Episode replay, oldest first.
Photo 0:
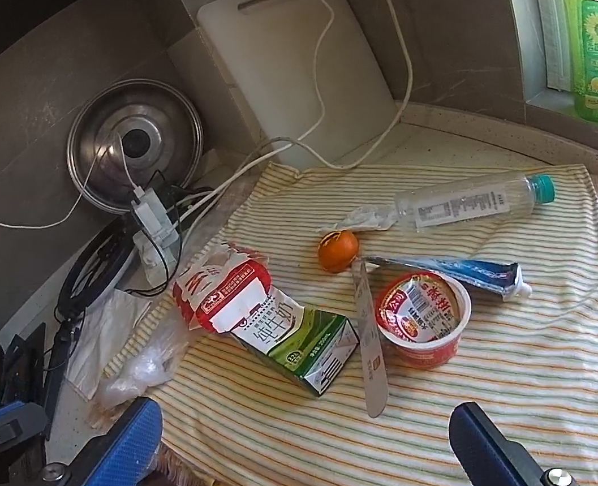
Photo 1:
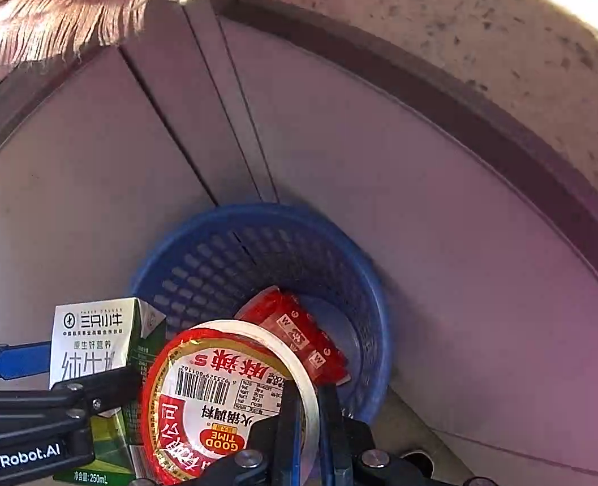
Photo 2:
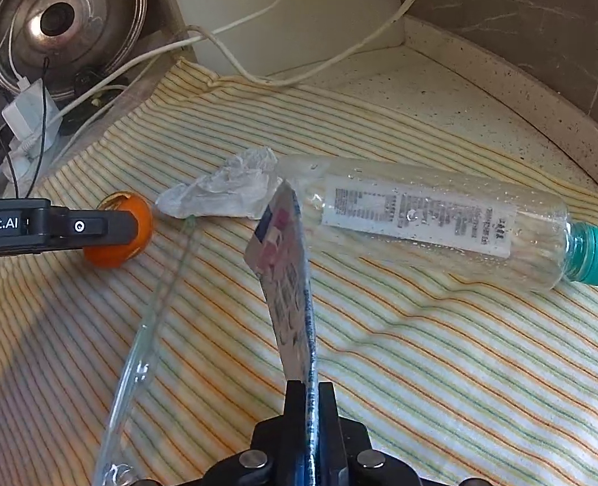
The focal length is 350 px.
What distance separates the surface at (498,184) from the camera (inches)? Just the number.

6.0

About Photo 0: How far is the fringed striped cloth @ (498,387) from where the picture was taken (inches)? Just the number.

8.4

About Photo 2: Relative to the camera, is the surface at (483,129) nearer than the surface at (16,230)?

No.

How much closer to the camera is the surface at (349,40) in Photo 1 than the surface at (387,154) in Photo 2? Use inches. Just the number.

5.4

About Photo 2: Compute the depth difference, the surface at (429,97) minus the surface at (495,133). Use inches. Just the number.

1.8

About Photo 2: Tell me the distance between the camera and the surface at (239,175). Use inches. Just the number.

10.0

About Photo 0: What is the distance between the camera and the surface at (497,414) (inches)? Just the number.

7.8

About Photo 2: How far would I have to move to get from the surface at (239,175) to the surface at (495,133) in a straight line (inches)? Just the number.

9.6

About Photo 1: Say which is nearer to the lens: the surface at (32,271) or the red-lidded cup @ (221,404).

red-lidded cup @ (221,404)

